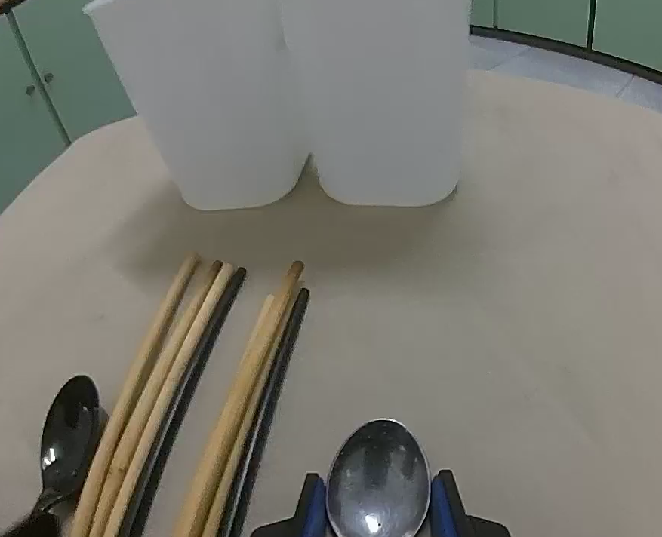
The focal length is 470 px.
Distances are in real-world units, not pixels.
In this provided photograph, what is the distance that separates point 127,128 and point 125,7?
233 mm

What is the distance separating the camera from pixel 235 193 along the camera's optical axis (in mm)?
218

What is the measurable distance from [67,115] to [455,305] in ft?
4.706

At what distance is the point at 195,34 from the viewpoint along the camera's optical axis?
0.153 m

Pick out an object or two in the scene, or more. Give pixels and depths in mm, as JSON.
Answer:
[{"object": "white two-compartment holder", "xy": [303, 72], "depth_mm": 165}, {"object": "metal spoon", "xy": [378, 495], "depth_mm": 110}, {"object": "black spoon", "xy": [69, 434], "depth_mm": 136}]

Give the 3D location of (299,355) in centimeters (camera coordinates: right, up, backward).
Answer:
(-1.1, -2.9, -15.5)

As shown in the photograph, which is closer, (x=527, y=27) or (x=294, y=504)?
(x=294, y=504)

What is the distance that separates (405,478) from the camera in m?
0.113

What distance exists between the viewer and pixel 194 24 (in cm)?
14.9

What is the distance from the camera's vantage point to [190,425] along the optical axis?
0.468 ft

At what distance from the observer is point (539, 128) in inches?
9.46

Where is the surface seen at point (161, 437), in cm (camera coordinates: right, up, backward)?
(-5.8, -5.4, -14.0)

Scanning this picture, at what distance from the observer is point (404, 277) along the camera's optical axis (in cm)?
17.3

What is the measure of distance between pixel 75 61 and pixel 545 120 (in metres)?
1.386

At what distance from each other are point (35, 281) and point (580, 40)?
218.1 centimetres

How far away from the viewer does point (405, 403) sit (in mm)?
135

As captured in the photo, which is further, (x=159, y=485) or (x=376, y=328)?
(x=376, y=328)

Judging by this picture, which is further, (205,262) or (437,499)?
(205,262)
